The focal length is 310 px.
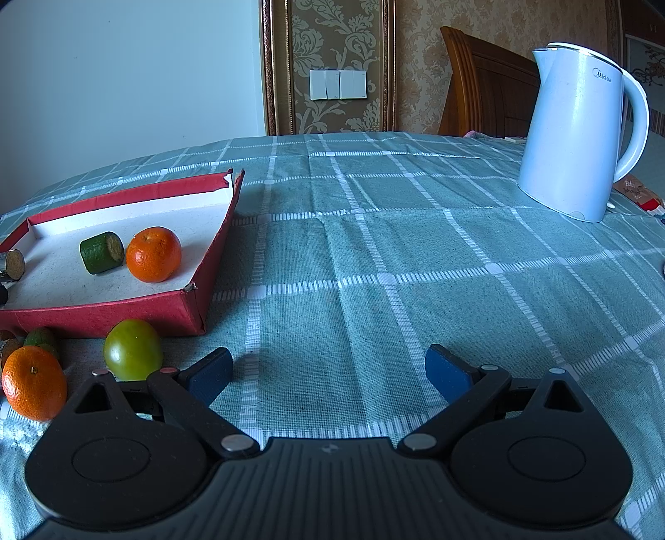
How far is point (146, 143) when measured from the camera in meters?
0.711

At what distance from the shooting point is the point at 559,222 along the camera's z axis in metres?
0.296

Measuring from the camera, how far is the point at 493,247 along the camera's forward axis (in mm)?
247

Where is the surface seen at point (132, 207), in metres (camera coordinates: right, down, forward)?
(-0.220, -0.077, 0.291)

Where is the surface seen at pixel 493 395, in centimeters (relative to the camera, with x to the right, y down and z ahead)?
(4.4, 3.2, 7.2)

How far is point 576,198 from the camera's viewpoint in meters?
0.297

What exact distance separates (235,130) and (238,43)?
0.875 feet

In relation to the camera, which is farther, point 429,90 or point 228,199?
point 429,90

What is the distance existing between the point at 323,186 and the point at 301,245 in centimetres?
13.3

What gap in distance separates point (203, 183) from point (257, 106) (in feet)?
2.065

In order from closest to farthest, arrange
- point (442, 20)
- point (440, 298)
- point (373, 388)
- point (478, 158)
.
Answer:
1. point (373, 388)
2. point (440, 298)
3. point (478, 158)
4. point (442, 20)

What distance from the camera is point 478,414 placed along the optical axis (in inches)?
2.56

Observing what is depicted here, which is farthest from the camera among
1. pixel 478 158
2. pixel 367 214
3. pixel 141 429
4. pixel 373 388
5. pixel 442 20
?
pixel 442 20

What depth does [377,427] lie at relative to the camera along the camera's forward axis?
0.419 feet

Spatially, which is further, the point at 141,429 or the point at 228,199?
the point at 228,199

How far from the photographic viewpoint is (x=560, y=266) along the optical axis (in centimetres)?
22.6

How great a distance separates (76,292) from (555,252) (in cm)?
43.7

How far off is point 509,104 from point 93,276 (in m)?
1.368

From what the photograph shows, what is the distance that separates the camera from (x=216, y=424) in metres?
0.062

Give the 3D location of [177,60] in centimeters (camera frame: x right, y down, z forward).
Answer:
(-41.3, -58.3, 61.5)

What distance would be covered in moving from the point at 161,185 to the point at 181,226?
65mm

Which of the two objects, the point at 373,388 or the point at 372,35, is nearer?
the point at 373,388

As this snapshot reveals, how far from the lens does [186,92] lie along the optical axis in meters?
0.679
